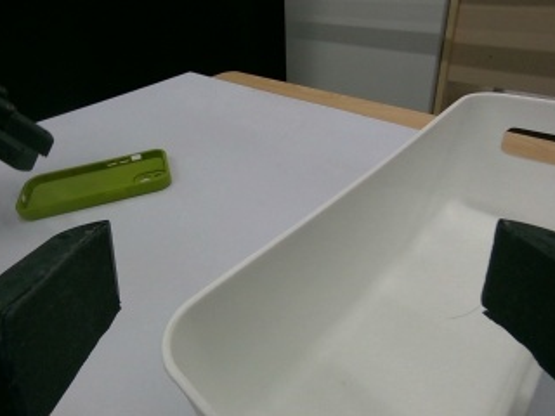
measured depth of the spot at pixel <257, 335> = 6.7 in
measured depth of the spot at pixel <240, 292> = 5.9 in
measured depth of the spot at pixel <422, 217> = 11.1 in
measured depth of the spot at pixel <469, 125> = 10.9 in
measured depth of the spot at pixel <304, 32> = 68.0 in
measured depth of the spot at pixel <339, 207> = 7.3 in
